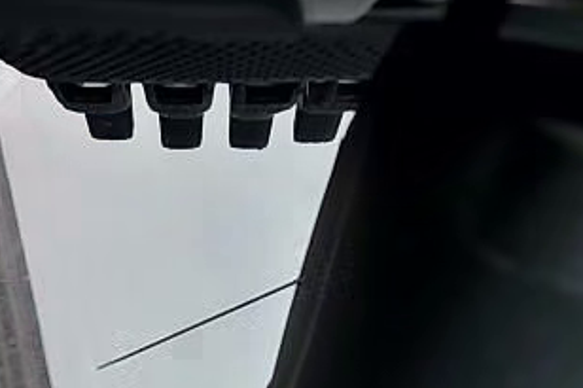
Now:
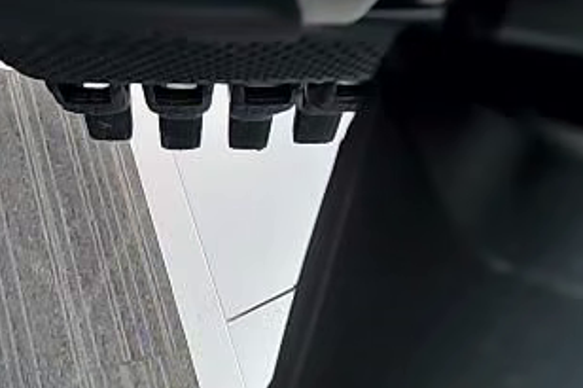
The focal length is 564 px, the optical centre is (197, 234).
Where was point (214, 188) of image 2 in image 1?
[100, 225]
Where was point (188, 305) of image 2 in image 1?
[56, 349]
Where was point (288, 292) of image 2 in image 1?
[159, 340]
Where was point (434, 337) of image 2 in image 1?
on the gripper
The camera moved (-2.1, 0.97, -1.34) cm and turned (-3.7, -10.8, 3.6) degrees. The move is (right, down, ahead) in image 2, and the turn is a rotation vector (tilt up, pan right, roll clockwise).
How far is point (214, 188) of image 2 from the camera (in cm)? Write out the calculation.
Match in image 1: (100, 225)
Lens distortion: small
Without the rotation = (100, 225) rotated by (3.7, 10.8, -3.6) degrees = (206, 192)
Disparity in x = 206 − 214 = -8 px, too small to triangulate
Estimated depth ≈ 71.8 cm
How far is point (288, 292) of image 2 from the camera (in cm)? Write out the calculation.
Match in image 1: (159, 340)
Lens distortion: small
Without the rotation = (159, 340) rotated by (3.7, 10.8, -3.6) degrees = (271, 302)
Disparity in x = 271 − 288 = -17 px
Pixels from centre = 271 − 197 = 74 px
Depth = (focal length × move right − pixels from centre × move ahead) ÷ disparity = (564 × (-2.1) − 74 × (-1.34)) ÷ (-17) = (-1184.4 − (-99.16)) ÷ (-17) = -1085.24 ÷ (-17) = 63.8 cm
